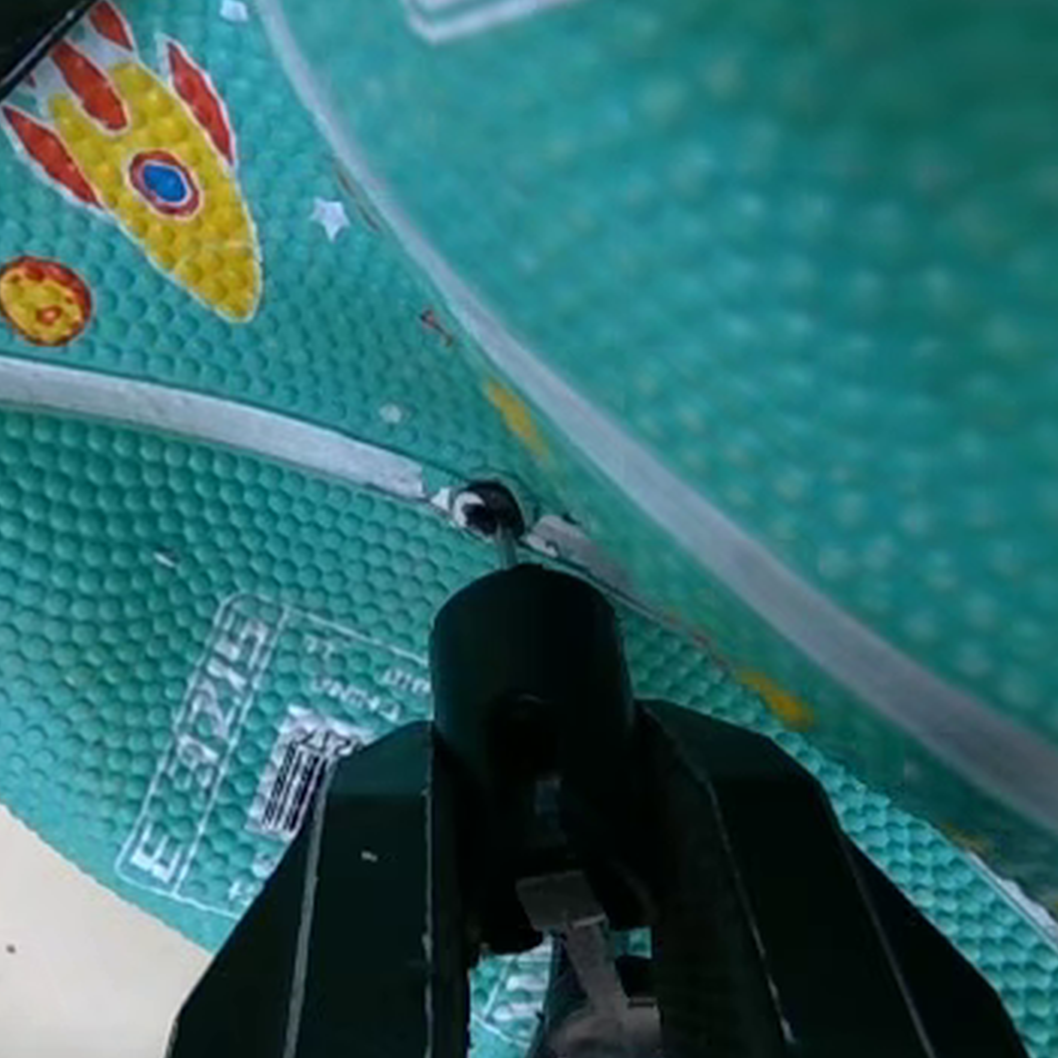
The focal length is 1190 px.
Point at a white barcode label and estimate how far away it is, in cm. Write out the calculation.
Location: (278, 797)
Edge pixels: (272, 835), (330, 719)
Span in pixels = sqrt((330 - 272)^2 + (835 - 719)^2) = 130 px
Actual span ≈ 1.4 cm
Distance from the camera = focal length * actual span / span in pixels = 1190 * 1.4 / 130 = 12.8 cm
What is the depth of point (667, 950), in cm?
9.0
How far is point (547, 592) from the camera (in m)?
0.097
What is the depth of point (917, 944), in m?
0.069
